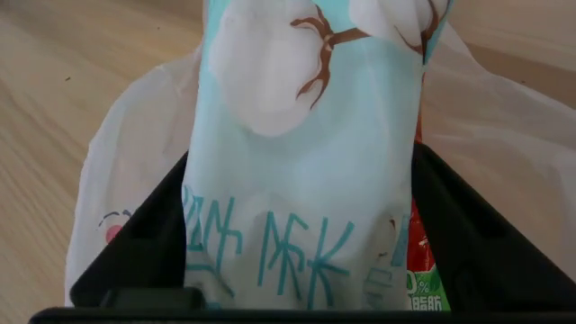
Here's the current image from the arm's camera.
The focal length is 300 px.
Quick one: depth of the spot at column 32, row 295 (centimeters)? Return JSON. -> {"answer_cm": 21.3}
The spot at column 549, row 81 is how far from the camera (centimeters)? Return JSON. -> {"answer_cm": 33.6}
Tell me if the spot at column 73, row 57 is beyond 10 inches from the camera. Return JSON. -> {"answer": true}
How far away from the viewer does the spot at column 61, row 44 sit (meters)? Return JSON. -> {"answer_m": 0.409}
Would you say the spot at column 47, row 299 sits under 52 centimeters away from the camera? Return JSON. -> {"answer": true}
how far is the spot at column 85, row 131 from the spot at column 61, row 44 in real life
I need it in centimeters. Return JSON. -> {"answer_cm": 19.6}
